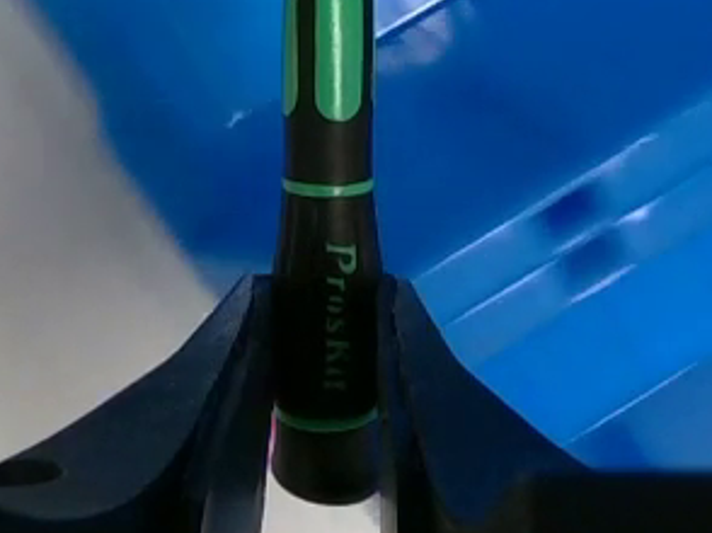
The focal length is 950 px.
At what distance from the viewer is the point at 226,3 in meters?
0.231

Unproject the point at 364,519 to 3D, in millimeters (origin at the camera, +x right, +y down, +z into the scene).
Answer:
(3, 82, 316)

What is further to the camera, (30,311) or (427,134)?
(30,311)

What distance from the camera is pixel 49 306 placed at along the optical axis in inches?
10.22

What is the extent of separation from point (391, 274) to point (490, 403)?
50 millimetres

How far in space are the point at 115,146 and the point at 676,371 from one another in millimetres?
194

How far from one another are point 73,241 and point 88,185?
1.6cm

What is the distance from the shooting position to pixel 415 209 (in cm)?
16.9

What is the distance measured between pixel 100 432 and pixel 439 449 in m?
0.030

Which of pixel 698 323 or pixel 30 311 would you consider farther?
pixel 698 323

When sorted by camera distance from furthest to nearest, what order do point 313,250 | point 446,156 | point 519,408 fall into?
point 519,408 > point 446,156 > point 313,250

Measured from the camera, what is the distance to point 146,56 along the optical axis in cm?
23.4

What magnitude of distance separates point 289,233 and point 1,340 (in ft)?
0.514

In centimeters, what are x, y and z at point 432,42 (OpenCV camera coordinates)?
(1.9, -5.5, 23.0)

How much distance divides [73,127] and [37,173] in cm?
1.5

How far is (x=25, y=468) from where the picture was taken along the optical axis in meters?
0.076

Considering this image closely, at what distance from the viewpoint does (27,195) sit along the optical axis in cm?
24.5

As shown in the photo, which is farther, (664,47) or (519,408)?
(519,408)

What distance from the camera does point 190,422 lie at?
0.089 m

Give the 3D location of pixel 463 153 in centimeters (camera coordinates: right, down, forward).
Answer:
(2.0, -2.1, 17.6)

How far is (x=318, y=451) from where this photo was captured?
5.32 inches

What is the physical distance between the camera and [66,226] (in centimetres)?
25.1

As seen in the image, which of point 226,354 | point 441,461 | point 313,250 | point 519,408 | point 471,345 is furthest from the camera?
point 519,408
